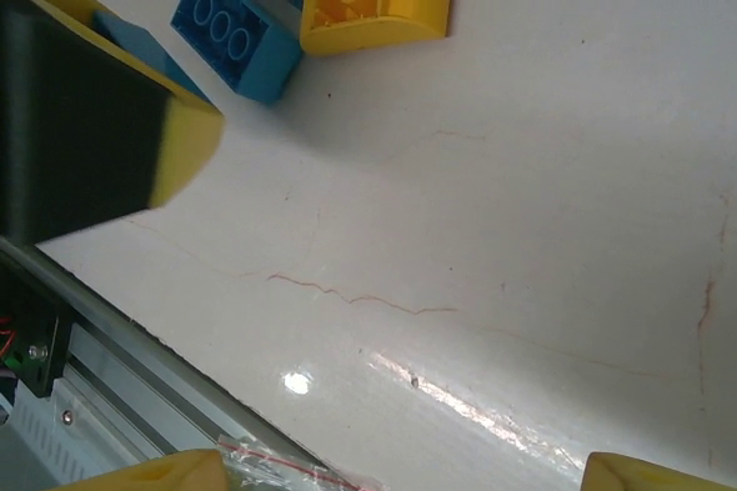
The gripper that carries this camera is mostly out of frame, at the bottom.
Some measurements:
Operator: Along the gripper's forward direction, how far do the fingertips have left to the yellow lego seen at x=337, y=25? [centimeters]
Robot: About 13.4cm, forward only.
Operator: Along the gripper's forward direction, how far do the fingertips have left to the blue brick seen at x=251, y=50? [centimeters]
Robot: About 15.9cm, forward only.
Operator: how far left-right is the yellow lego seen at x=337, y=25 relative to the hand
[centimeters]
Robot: Should be 2.4cm to the left.
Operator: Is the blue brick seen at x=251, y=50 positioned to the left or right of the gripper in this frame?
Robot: Left, judging by the image.
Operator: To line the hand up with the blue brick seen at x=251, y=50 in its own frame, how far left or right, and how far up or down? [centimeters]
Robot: Move 6.4cm to the left and 7.4cm up.
